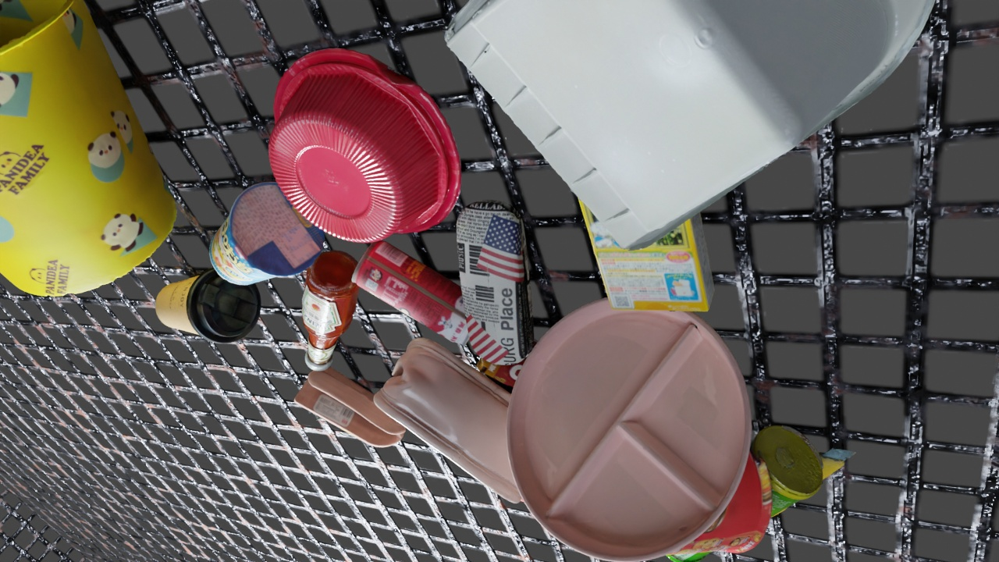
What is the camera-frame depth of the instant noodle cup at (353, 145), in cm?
64.0
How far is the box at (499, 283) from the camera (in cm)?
66.9
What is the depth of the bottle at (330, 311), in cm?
82.3
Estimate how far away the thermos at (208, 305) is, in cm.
88.7
